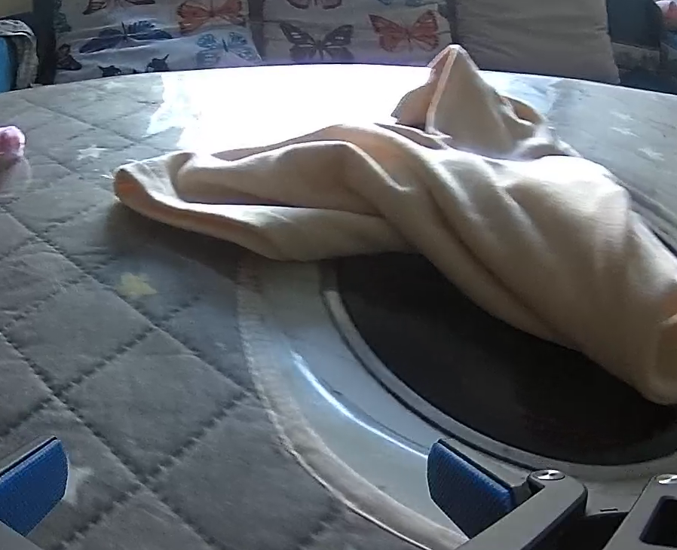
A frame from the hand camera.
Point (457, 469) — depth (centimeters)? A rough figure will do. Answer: 12 cm.
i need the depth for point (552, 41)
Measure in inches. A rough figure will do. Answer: 67 in.
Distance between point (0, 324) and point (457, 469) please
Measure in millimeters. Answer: 210 mm.
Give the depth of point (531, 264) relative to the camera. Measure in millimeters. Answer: 238 mm.
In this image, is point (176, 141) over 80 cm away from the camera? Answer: No.
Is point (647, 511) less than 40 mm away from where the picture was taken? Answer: No.
